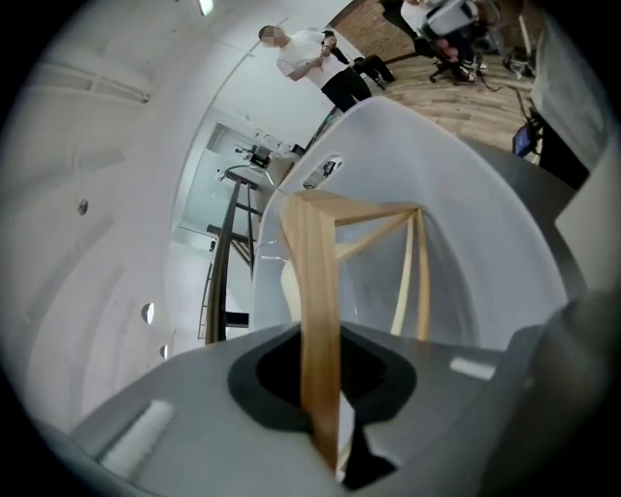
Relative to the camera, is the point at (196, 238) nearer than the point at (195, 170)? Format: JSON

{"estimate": false}

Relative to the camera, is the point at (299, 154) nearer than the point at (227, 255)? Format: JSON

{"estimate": false}

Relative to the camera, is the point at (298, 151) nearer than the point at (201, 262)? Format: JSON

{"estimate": true}

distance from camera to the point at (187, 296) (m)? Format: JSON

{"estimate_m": 3.96}

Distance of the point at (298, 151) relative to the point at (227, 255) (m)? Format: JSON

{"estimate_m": 3.29}

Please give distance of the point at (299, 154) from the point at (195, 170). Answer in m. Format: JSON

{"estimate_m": 3.37}

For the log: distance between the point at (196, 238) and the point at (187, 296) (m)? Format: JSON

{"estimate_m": 2.06}

